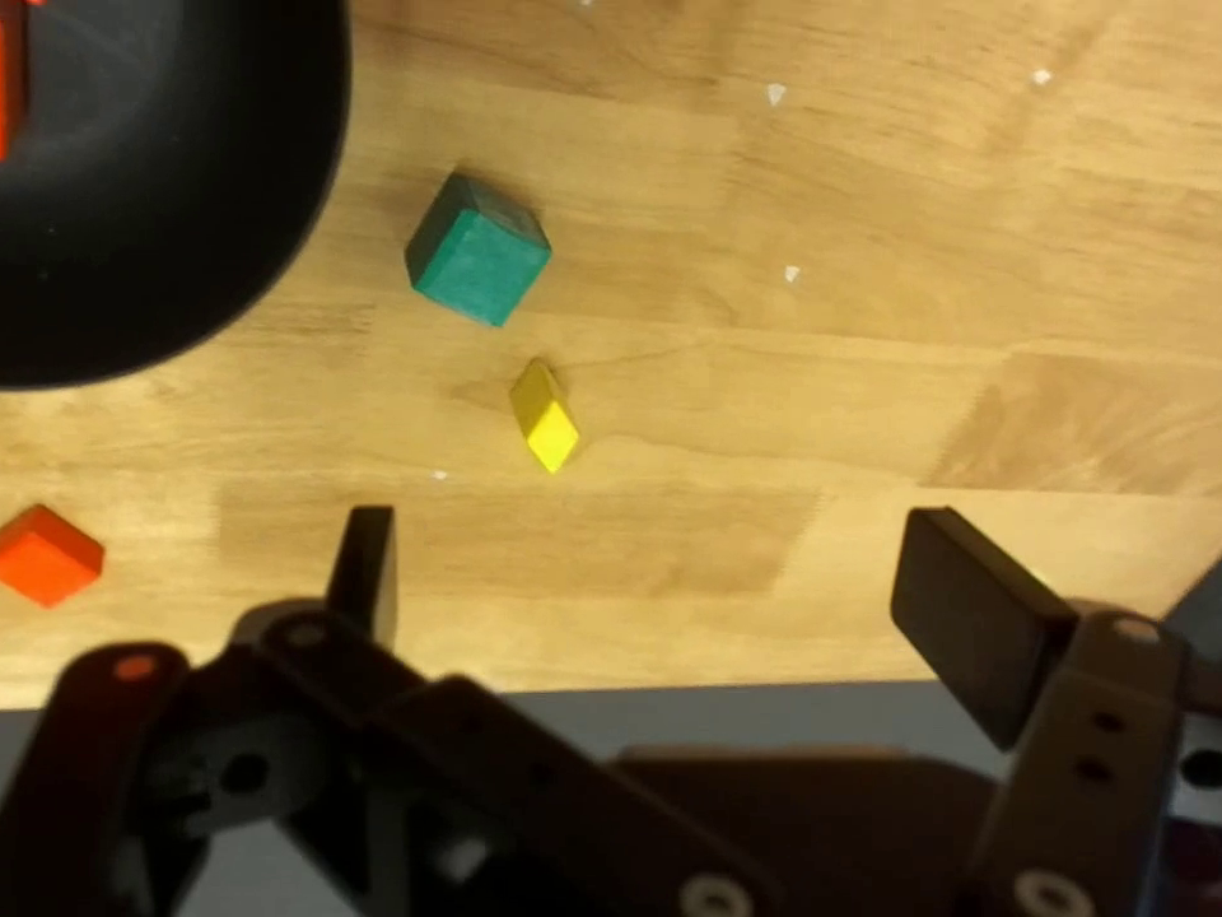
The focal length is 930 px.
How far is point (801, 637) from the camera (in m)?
0.501
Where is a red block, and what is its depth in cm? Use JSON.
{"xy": [41, 557], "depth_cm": 34.4}
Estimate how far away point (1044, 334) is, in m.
0.390
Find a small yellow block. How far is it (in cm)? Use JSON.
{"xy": [546, 413], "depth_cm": 33.2}
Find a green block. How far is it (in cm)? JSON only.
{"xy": [486, 261], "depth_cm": 29.1}
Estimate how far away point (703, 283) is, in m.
0.342
